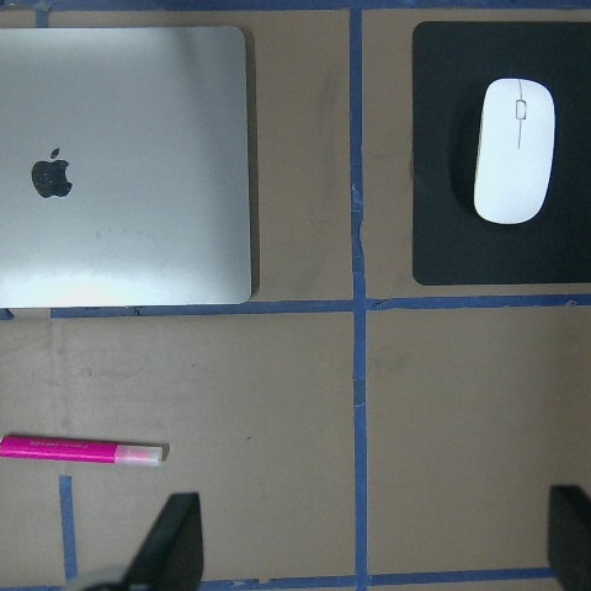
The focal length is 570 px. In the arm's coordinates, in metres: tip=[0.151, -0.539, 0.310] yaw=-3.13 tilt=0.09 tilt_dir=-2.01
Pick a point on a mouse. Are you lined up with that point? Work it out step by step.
Mouse: at (518, 117)
Where the gripper would land: (329, 354)
Offset right in the picture ≈ 0.148 m
Offset up in the picture ≈ 0.183 m
Picture right, in the arm's axes = (cos(yaw), sin(yaw)) = (cos(-3.13), sin(-3.13)) = (-1.000, -0.012)
Picture up, in the arm's axes = (-sin(yaw), cos(yaw)) = (0.012, -1.000)
Move = offset right × picture right + offset up × picture up = 0.148 × (-1.000, -0.012) + 0.183 × (0.012, -1.000) = (-0.146, -0.185) m
Goal = tip + move = (0.151, -0.539) + (-0.146, -0.185) = (0.005, -0.724) m
Length of the move = √((-0.146)² + (-0.185)²) = 0.236 m
Lined up (within 0.02 m)? 0.236 ≥ 0.02, so no
